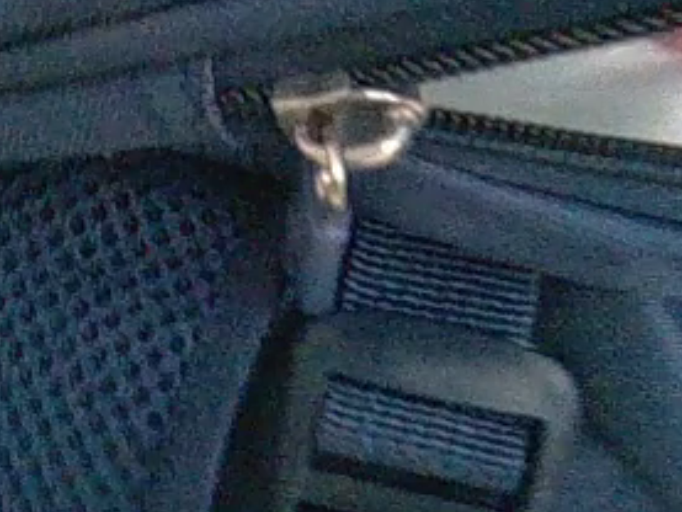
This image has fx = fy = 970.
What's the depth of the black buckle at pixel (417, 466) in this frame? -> 109 mm
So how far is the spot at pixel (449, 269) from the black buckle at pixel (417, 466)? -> 22 mm
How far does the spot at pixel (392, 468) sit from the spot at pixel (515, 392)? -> 16 mm
